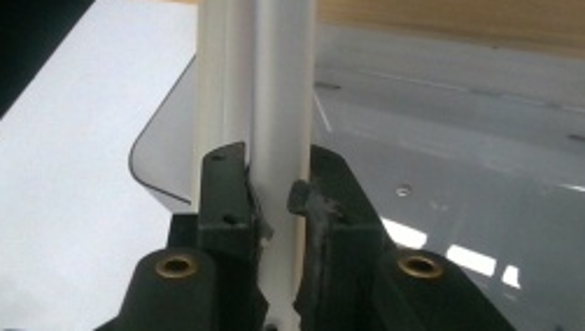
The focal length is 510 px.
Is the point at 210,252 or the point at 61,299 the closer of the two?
the point at 210,252

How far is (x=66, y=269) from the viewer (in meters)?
0.355

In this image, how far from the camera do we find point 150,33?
47.1 cm

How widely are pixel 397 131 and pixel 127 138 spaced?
0.214 metres

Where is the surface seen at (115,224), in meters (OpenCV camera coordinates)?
(-0.132, 0.044, 0.364)

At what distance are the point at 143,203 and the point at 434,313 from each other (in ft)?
1.080

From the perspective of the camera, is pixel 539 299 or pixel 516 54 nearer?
pixel 539 299

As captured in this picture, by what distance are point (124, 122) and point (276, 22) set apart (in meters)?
0.364

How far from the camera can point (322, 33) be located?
1.342 feet

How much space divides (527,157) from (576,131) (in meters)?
0.030

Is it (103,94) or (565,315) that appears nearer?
(565,315)

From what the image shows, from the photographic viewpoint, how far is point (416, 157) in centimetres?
33.1

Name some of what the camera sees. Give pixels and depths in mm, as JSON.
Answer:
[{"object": "phone case", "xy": [262, 57], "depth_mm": 84}]

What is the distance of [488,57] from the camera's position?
0.357 meters

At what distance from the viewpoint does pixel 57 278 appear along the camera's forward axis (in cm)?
35.4

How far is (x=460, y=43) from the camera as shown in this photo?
0.368m

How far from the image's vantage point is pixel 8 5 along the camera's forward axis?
92.0 centimetres

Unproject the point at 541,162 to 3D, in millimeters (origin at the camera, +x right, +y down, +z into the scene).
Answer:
(139, -2, 310)
